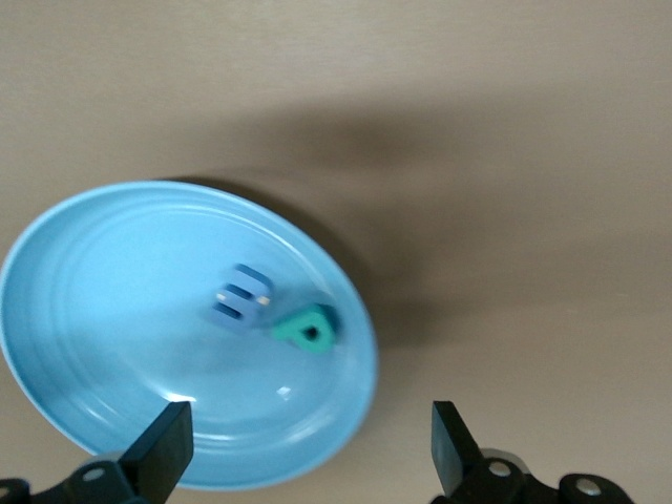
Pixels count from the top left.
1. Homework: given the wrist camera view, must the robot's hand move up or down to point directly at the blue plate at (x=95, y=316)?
Up.
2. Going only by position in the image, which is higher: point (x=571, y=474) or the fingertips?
The fingertips.
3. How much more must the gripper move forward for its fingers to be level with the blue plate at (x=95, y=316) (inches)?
2.4 in.
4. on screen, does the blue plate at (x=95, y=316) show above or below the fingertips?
Above.
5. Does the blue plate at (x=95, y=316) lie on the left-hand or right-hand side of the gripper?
Left.
